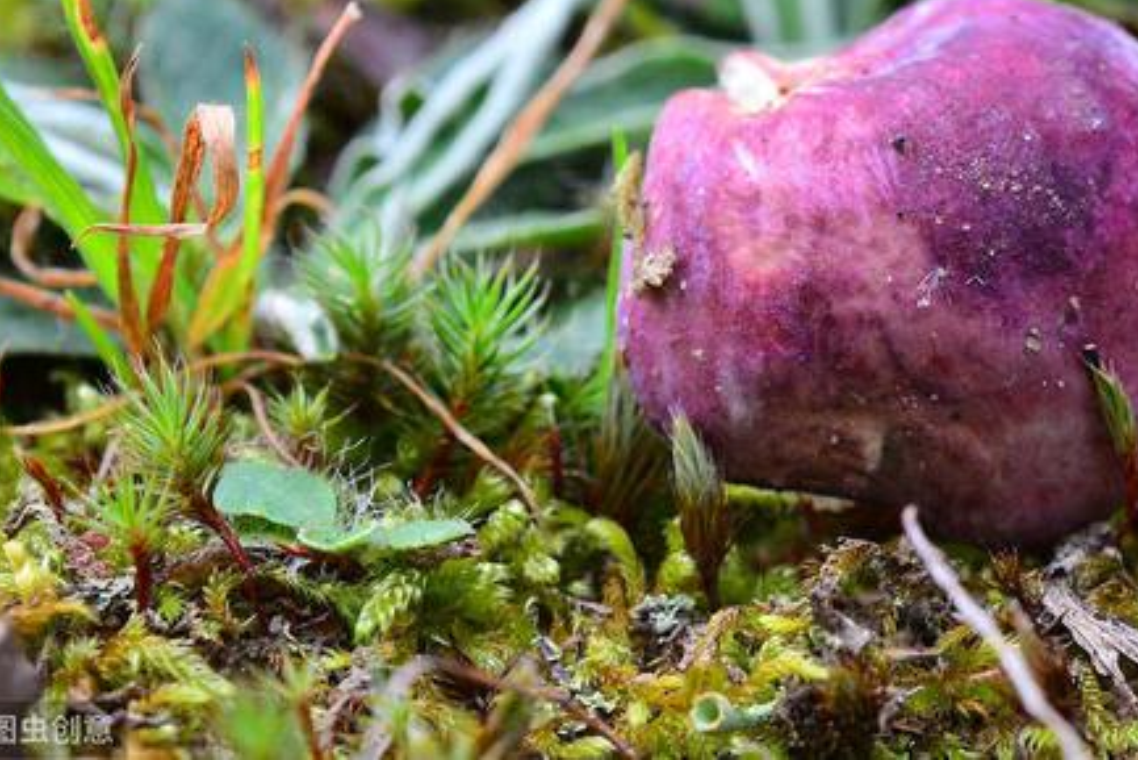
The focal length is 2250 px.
Q: From point (921,419), how far is the mushroom cap at (947,264) in mm?
A: 12 millimeters
Q: Distance of the curled dry stalk at (616,1) from camera < 400 millimeters?
A: yep
Q: Is point (561,164) set back farther from the camera than point (416,558)?
A: yep
Q: Estimate the camera's range to the mushroom cap. Use mm.
A: 162 millimeters
Q: By what amount is point (463,88) deeper than point (921,419) in mm?
A: 55 millimeters
Q: Tell me the distance between the camera and the dry twig at (450,424). Use mm.
A: 174 millimeters
